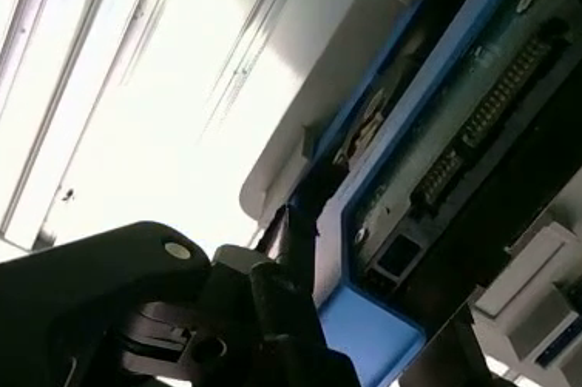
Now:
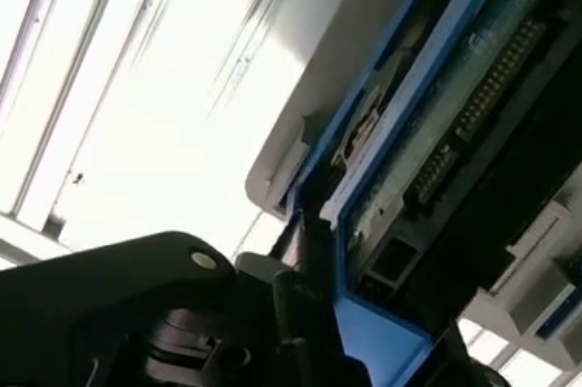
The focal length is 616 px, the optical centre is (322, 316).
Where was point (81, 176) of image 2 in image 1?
[71, 193]
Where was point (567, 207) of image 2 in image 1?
[573, 231]
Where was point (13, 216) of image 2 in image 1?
[0, 234]
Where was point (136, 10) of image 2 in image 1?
[128, 19]
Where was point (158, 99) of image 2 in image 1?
[150, 115]
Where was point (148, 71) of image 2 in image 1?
[141, 86]
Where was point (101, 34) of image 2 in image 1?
[91, 48]
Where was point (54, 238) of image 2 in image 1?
hidden
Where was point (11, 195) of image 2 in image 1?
out of view
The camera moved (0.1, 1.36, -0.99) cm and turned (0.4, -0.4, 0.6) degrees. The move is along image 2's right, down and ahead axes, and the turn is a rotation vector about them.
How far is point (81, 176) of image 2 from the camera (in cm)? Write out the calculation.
Match in image 1: (71, 193)
Lens distortion: small
Without the rotation = (71, 193) rotated by (-0.4, 0.4, -0.6) degrees = (75, 200)
Shift in y = 200 - 176 = 24 px
Pixels from centre = 200 - 316 = -116 px
Depth = (focal length * move down - pixels from centre * move ahead) / shift = (616 * 1.36 - (-116) * (-0.99)) / 24 = (837.76 - 114.84) / 24 = 722.92 / 24 = 30.1 cm
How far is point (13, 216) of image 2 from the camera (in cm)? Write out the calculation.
Match in image 1: (0, 234)
Lens distortion: small
Without the rotation = (0, 234) rotated by (-0.4, 0.4, -0.6) degrees = (5, 242)
Shift in y = 242 - 216 = 26 px
Pixels from centre = 242 - 316 = -74 px
Depth = (focal length * move down - pixels from centre * move ahead) / shift = (616 * 1.36 - (-74) * (-0.99)) / 26 = (837.76 - 73.26) / 26 = 764.5 / 26 = 29.4 cm
